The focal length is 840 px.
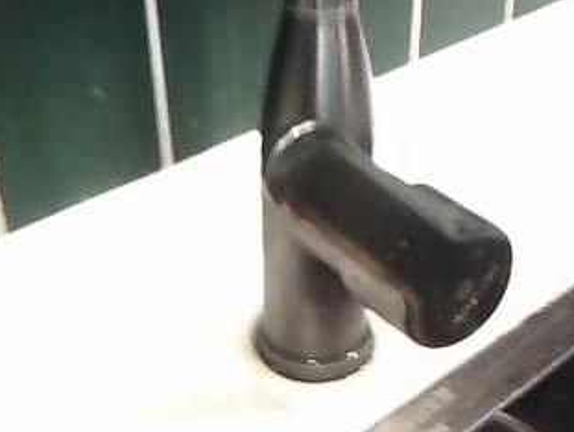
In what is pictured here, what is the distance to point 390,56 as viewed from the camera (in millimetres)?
426

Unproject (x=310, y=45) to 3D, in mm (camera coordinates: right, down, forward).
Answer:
(7, -53, 259)

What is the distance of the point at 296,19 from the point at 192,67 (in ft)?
0.28

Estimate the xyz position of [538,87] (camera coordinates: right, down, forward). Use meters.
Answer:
(0.150, -0.078, 0.518)

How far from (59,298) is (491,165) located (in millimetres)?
253

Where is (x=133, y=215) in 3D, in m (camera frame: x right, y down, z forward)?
(-0.062, 0.000, 0.333)

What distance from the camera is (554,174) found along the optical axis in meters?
0.46

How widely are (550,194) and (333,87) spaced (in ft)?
0.71

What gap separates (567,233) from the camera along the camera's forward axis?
1.354 ft

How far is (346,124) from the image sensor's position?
0.886 feet

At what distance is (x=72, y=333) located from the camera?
336mm

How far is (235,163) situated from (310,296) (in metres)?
0.09

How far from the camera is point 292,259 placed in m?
0.30

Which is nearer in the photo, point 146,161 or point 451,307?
point 451,307

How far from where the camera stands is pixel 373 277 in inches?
9.94

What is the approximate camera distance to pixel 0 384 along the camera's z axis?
32.0 cm

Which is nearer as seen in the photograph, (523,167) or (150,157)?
(150,157)

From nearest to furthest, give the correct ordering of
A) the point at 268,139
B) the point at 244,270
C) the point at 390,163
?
the point at 268,139 → the point at 244,270 → the point at 390,163

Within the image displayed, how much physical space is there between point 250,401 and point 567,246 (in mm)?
176

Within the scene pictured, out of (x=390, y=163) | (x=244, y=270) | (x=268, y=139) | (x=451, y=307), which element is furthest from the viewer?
(x=390, y=163)

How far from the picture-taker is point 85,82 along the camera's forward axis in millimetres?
304

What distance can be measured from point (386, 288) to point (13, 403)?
0.16 m
